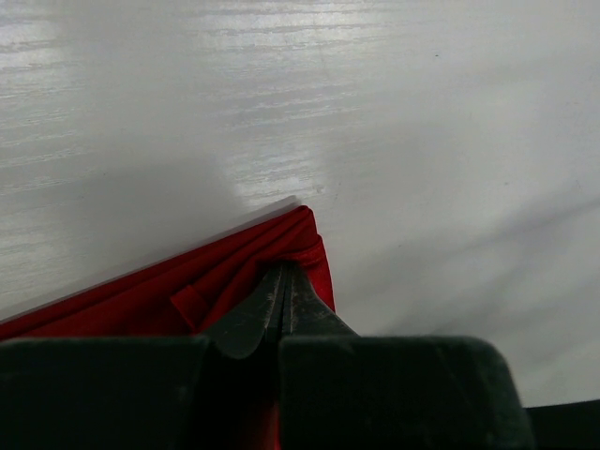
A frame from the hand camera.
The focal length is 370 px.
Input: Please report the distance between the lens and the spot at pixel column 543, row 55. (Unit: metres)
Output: 0.163 m
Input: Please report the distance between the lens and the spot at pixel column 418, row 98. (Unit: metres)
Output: 0.146 m
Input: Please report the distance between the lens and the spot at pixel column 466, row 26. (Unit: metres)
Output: 0.140 m
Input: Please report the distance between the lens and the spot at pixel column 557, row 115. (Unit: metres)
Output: 0.185 m
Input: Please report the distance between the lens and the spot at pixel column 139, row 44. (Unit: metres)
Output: 0.101 m
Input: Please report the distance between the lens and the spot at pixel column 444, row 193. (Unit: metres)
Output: 0.177 m
